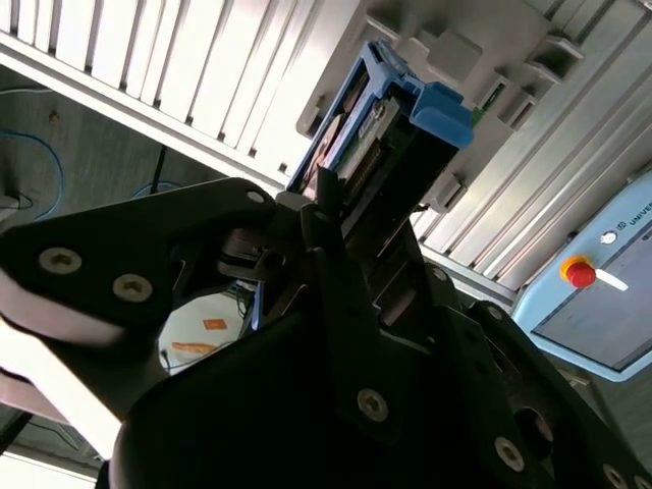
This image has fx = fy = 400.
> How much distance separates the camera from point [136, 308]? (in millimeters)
About 68mm
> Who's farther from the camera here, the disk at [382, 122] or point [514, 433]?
The disk at [382, 122]
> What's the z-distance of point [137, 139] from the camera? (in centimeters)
About 134.5cm
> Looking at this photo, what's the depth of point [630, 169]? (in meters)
About 0.446m
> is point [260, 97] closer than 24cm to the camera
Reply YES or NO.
NO
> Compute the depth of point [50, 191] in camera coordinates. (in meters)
About 1.488m
